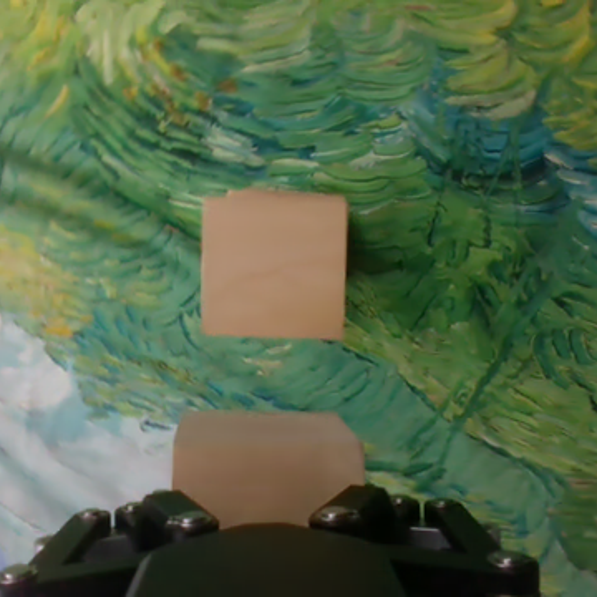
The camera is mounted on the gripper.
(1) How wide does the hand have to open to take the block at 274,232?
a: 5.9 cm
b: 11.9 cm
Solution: a
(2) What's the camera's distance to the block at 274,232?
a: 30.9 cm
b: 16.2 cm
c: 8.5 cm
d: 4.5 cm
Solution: a
